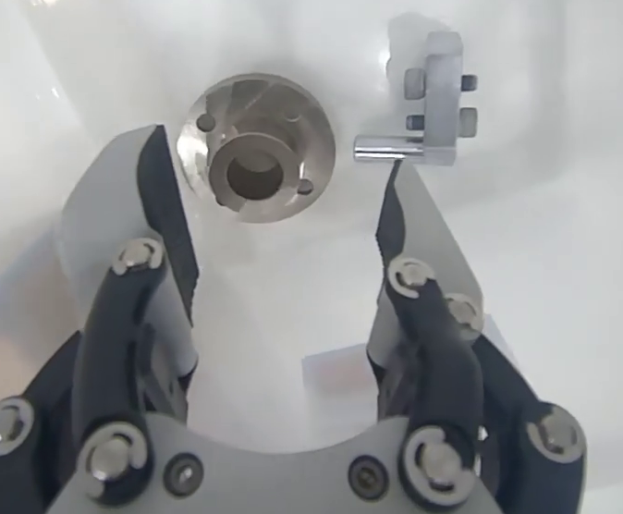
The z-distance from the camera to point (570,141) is 6.7 inches.
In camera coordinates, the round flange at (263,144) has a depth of 5.7 inches.
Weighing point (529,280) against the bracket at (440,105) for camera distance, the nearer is the bracket at (440,105).
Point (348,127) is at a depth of 6.2 inches.
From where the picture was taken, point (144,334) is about 3.2 inches away.
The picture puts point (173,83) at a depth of 5.5 inches.
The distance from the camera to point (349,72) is 5.7 inches.
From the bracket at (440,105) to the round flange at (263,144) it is 2.4 inches.
